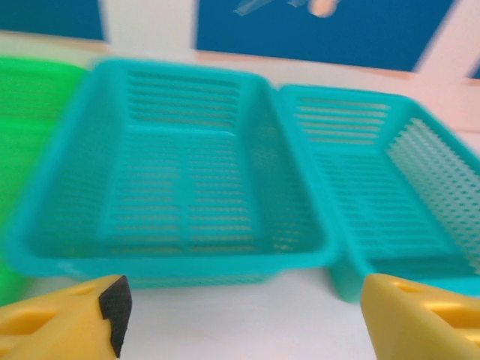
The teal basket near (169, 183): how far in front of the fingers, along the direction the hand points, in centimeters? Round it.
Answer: It's 30 cm.
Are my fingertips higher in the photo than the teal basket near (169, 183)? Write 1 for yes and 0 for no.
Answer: 0.
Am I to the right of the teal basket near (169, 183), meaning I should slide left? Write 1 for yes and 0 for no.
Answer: 1
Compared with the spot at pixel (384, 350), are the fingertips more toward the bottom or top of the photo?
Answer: The fingertips are nearer the top of the photo than the spot at pixel (384, 350).
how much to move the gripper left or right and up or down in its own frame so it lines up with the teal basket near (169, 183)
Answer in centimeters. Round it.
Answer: Shift 10 cm to the left and 11 cm down.
